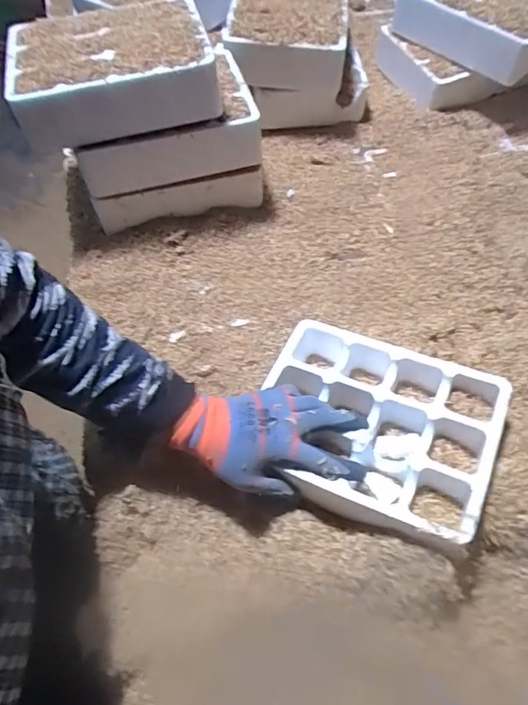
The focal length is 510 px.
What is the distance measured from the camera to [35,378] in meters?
0.47

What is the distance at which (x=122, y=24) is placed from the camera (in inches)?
26.63

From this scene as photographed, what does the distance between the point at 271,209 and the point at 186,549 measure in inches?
19.90

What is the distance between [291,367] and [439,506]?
210mm

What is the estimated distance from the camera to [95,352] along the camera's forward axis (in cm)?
46.9

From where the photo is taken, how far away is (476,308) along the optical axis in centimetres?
66.4

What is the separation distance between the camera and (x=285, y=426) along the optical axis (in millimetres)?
510

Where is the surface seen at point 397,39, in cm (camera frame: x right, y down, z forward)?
(24.3, -57.0, 91.8)

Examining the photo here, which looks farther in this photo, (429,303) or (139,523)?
(429,303)

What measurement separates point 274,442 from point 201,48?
1.583 ft

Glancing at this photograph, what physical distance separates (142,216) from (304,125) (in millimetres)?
348

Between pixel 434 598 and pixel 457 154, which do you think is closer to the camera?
pixel 434 598

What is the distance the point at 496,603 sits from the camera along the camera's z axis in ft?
1.61

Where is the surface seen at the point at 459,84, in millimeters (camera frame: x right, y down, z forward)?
(346, -474, 893)

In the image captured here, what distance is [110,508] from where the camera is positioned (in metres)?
0.55

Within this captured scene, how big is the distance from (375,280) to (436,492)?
31.5cm

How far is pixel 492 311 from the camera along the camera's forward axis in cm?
65.0

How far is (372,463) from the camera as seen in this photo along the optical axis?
54.3cm

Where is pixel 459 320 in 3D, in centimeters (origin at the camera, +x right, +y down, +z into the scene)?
(25.3, -4.1, 65.9)

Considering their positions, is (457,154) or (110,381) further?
(457,154)

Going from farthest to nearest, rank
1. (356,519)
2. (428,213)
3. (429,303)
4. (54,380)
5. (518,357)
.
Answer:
(428,213), (429,303), (518,357), (356,519), (54,380)

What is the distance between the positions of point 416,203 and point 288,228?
0.21 m

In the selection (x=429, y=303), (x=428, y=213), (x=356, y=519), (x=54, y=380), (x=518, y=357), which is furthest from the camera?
(x=428, y=213)
